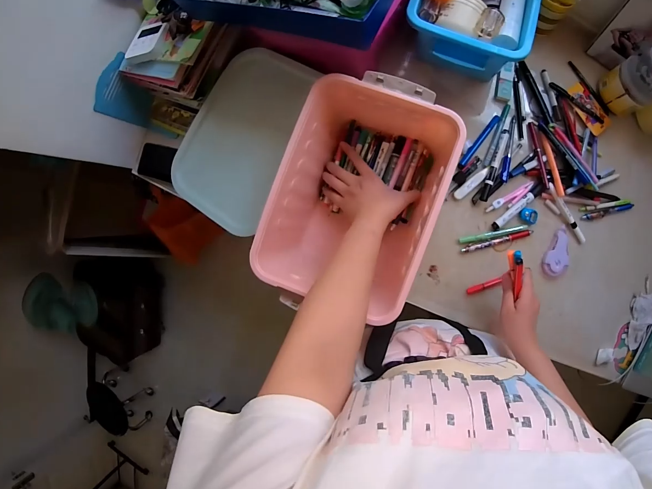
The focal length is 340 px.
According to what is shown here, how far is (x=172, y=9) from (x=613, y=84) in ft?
2.82

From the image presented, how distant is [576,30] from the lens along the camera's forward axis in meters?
0.47

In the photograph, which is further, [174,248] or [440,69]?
[174,248]

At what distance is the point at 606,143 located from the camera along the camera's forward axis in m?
0.49

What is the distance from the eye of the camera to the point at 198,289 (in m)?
1.48

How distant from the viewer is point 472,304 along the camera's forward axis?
1.901 ft

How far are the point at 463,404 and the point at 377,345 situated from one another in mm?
227

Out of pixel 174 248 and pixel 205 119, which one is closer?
pixel 205 119

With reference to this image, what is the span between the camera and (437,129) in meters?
0.45

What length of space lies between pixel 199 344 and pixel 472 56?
5.222 feet

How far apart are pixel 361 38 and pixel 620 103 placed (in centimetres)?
53.8

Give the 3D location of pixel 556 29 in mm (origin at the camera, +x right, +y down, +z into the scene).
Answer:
(468, -470, 483)

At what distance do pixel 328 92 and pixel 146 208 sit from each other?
1016 millimetres

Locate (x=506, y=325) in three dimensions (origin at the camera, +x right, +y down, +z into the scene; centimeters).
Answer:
(27.0, 12.5, 44.8)

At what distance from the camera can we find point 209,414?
0.26m

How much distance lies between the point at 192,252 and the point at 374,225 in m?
1.02

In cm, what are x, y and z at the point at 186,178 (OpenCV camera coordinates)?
(-26.5, -12.2, 58.9)

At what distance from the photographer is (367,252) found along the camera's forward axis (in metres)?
0.42

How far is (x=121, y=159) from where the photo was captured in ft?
2.13

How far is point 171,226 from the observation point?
1.20 m
